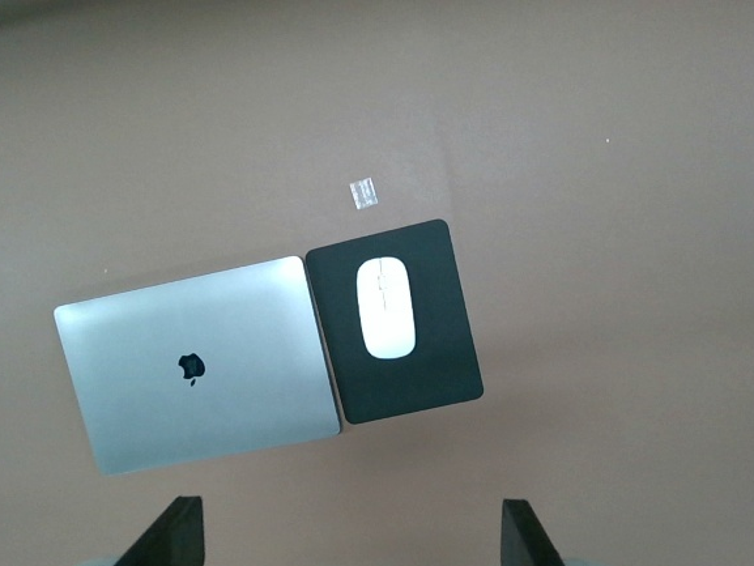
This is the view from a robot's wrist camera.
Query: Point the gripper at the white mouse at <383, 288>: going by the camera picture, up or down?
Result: up
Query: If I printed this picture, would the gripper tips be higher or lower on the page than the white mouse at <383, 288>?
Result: lower
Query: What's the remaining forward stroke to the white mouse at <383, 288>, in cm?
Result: ~40.8 cm
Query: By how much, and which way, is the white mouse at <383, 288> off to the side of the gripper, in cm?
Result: right by 0.7 cm
